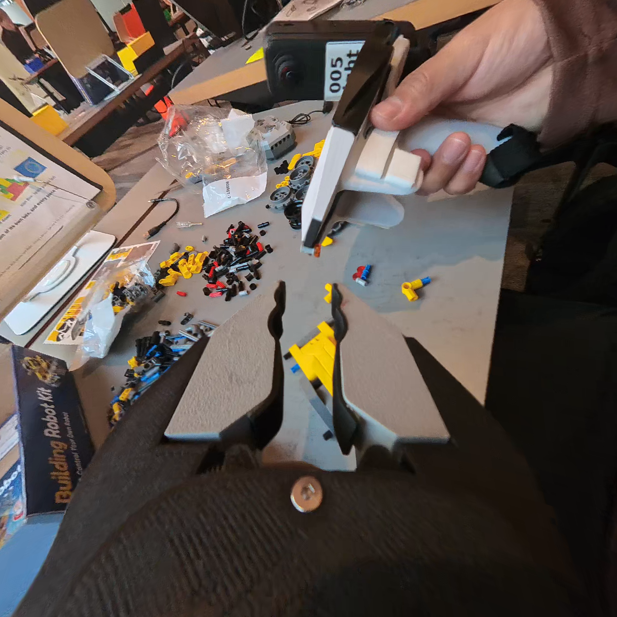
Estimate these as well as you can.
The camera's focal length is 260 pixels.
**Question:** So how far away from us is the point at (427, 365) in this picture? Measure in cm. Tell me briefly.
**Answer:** Roughly 8.2 cm.

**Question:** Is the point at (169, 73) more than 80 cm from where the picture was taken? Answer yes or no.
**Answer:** yes

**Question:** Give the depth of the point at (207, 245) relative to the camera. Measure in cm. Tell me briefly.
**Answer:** Somewhere near 38.4 cm.

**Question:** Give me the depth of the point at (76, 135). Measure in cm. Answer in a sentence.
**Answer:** The depth is 133.7 cm.

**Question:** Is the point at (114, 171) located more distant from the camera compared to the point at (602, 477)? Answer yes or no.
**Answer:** yes

